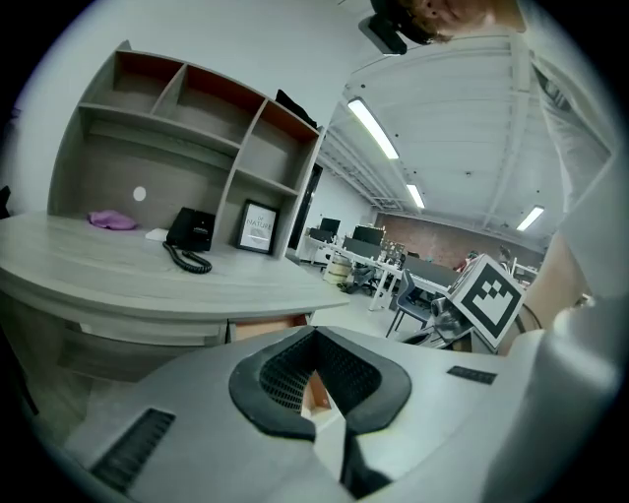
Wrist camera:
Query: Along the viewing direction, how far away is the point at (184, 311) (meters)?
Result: Approximately 0.148 metres.
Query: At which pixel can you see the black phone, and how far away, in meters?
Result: (189, 230), 0.341 metres
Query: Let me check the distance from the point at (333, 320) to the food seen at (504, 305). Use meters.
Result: No food in view, so I can't say.
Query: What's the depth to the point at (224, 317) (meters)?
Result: I'd estimate 0.187 metres.
